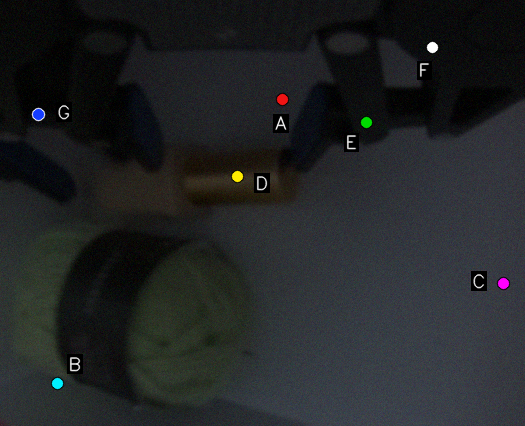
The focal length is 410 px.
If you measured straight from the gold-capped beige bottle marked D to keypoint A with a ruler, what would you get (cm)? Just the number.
4.6
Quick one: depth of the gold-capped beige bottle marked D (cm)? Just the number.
16.0
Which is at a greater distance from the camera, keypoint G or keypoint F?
keypoint G
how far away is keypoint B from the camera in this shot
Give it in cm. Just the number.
17.8
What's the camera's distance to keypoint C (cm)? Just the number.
14.5
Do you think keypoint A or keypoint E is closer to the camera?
keypoint E
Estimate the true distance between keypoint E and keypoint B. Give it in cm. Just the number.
18.7
